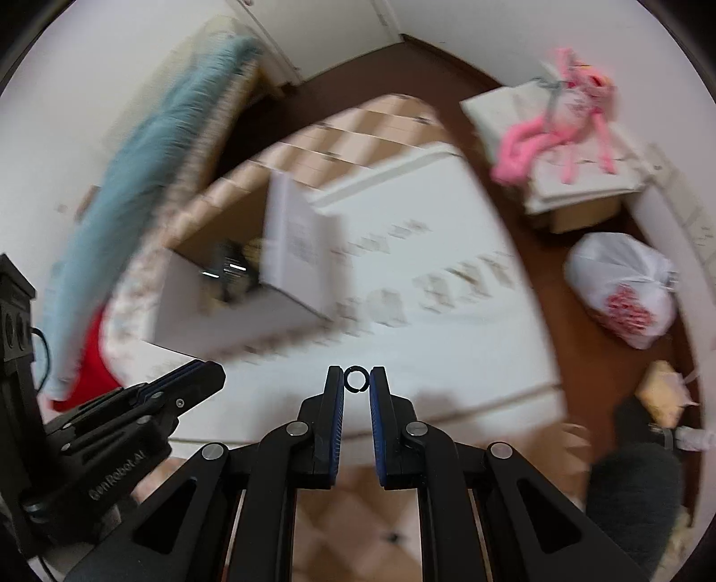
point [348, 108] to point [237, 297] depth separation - 94 centimetres
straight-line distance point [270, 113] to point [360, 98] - 80 centimetres
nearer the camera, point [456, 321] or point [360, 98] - point [456, 321]
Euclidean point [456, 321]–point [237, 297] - 18 centimetres
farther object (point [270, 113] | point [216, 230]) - point [270, 113]
